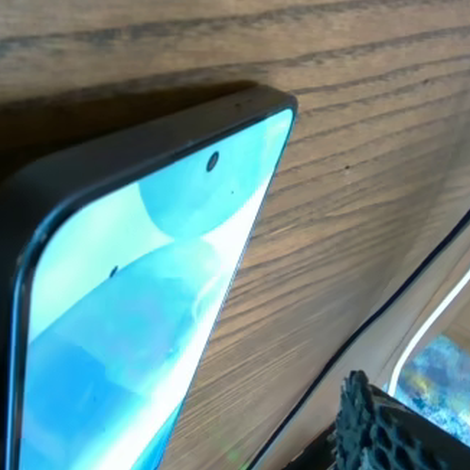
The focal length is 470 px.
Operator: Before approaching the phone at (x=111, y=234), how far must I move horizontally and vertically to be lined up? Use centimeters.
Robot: left 0.7 centimeters, then up 4.5 centimeters
